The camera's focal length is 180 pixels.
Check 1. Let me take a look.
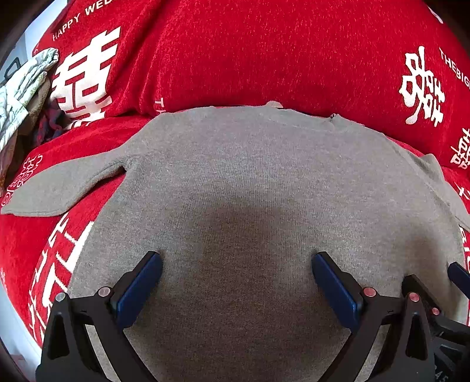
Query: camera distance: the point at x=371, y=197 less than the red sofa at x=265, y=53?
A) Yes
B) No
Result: A
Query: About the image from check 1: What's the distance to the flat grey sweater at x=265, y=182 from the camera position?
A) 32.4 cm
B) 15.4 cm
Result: B
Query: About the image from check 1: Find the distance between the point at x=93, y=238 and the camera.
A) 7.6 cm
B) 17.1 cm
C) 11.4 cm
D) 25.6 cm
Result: C
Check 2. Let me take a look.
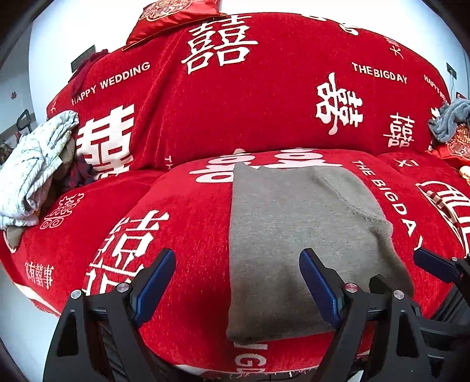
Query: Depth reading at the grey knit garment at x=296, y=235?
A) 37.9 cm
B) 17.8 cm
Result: B
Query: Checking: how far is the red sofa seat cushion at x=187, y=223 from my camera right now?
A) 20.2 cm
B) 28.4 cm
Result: B
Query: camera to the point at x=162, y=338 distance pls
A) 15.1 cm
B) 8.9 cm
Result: A
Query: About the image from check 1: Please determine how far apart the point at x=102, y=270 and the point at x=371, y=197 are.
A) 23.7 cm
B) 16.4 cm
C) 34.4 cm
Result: A
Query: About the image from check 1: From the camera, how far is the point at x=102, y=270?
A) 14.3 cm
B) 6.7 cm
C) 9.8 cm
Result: C
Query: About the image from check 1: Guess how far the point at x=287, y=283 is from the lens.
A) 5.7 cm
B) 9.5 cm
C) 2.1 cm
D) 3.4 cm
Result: B
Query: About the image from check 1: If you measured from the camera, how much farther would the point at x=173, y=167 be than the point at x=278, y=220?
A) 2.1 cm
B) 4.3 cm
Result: B
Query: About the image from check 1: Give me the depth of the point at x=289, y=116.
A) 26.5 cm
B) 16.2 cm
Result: A
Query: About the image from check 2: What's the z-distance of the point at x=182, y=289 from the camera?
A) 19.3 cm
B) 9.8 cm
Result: A
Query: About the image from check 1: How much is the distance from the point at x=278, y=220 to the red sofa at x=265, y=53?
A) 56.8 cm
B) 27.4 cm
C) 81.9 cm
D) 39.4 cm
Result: B
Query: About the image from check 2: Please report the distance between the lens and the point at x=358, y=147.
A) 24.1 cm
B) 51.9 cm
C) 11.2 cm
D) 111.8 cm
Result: B
